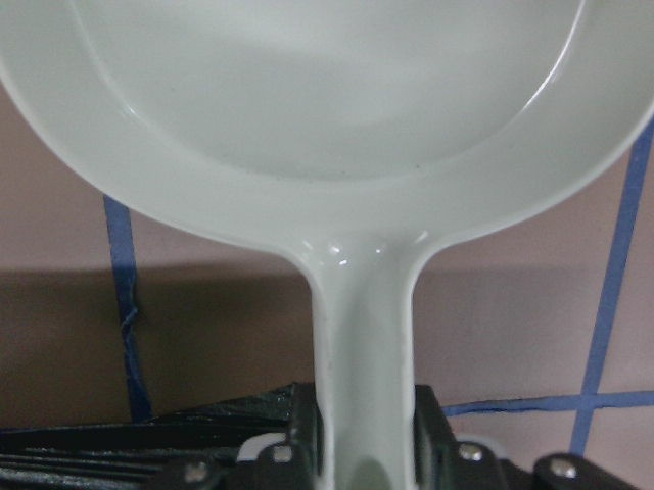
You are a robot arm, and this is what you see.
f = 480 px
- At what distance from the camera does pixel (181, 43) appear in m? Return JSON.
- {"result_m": 0.193}
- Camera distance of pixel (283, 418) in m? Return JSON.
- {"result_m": 0.234}
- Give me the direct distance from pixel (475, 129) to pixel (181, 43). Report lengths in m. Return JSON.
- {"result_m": 0.129}
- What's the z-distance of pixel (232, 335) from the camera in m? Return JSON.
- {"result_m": 0.230}
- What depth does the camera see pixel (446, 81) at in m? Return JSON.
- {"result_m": 0.206}
